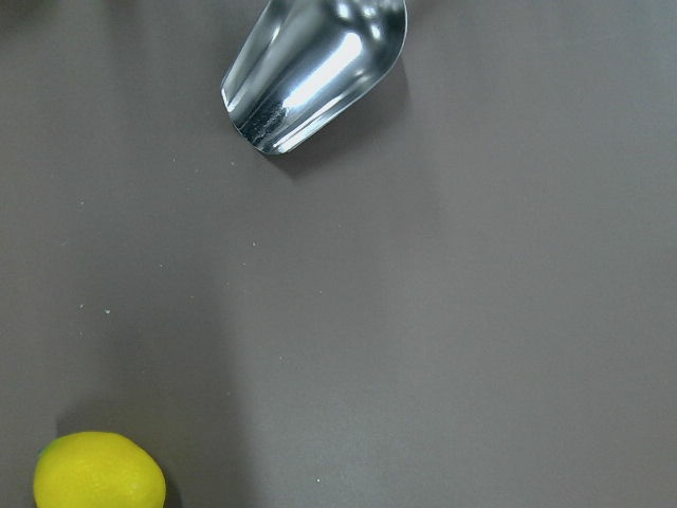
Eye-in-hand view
Say the depth of the metal scoop at pixel 318,69. Measure in mm. A rough figure will do. Answer in JSON.

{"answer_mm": 346}

distance camera pixel 417,349
Measure in mm. A rough figure will do. Answer in JSON.

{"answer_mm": 363}

If I'm looking through this camera, how far away is pixel 57,76 in mm? A rough figure will do. Answer in JSON.

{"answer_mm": 364}

how far away is pixel 417,349 from the metal scoop at pixel 318,69
Measure in mm. A rough figure will do. Answer in JSON.

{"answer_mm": 215}

